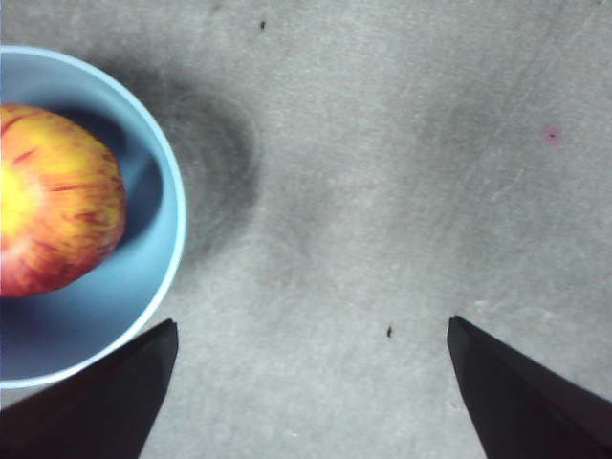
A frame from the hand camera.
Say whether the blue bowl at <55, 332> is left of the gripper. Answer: Yes.
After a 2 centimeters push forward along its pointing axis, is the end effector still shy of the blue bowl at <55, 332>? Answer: Yes.
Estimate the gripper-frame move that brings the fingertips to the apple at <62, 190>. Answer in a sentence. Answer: You'd move 8.5 centimeters left, 3.1 centimeters up and 3.6 centimeters forward.
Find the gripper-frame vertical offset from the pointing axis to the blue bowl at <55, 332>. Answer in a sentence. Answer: Shift 3.1 centimeters down.
